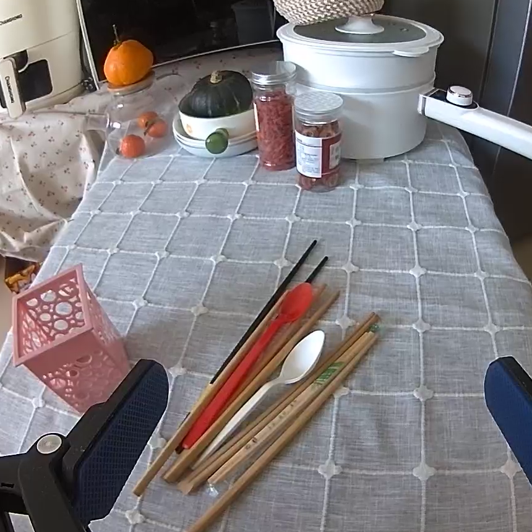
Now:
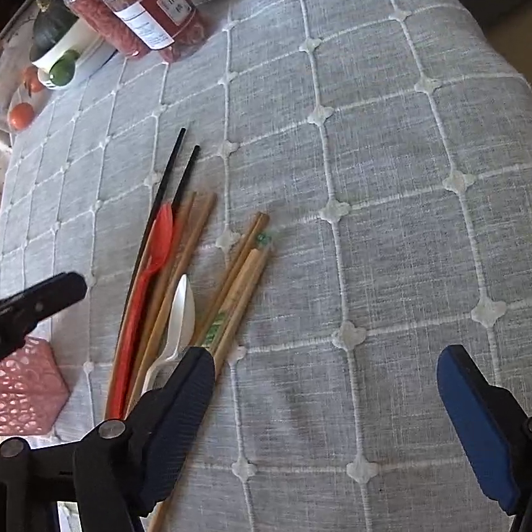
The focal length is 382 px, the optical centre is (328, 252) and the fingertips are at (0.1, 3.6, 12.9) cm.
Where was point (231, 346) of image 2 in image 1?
[338, 386]
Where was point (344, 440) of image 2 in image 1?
[412, 453]
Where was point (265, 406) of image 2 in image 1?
[358, 427]
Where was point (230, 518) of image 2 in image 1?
[302, 510]
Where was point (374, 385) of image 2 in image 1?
[435, 423]
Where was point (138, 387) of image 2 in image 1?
[245, 397]
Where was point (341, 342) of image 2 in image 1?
[419, 395]
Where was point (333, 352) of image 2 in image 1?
[413, 400]
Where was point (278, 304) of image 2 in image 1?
[377, 367]
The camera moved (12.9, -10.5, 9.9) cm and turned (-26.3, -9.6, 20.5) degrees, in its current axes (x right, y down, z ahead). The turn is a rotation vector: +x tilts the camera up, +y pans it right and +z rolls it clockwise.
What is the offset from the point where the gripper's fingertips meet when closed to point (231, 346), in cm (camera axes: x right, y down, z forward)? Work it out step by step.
Same point in image 1: (338, 386)
Lens distortion: small
Without the rotation = (338, 386) rotated by (26.3, 9.6, -20.5) degrees = (415, 186)
Parallax in x = 415 - 231 = 184 px
Pixels from centre = 415 - 328 = 87 px
Depth = (focal length * move right - pixels from centre * move ahead) / parallax = (382 * 12.9 - 87 * 9.9) / 184 = (4927.8 - 861.3) / 184 = 4066.5 / 184 = 22.1 cm
Right of the camera ~ -5.9 cm
Down from the camera ~ 5.7 cm
From the fingertips = (right, down, depth) - fingertips = (-5.9, 5.7, 22.1) - (0.1, 3.6, 12.9) = (-6.0, 2.1, 9.2) cm
Would the fingertips close on that exact spot? no
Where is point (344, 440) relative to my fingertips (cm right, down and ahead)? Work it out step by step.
Same point in image 1: (412, 453)
Lens distortion: large, but it has little effect on this depth
Without the rotation = (412, 453) rotated by (26.3, 9.6, -20.5) degrees = (503, 220)
Parallax in y = 220 - 440 = -220 px
Pixels from centre = 220 - 252 = -32 px
Depth = (focal length * move down - pixels from centre * move ahead) / parallax = (382 * (-10.5) - (-32) * 9.9) / (-220) = (-4011 - (-316.8)) / (-220) = -3694.2 / (-220) = 16.8 cm
Right of the camera ~ 0.8 cm
Down from the camera ~ 9.0 cm
From the fingertips = (right, down, depth) - fingertips = (0.8, 9.0, 16.8) - (0.1, 3.6, 12.9) = (0.7, 5.4, 3.9) cm
Would the fingertips close on that exact spot? no
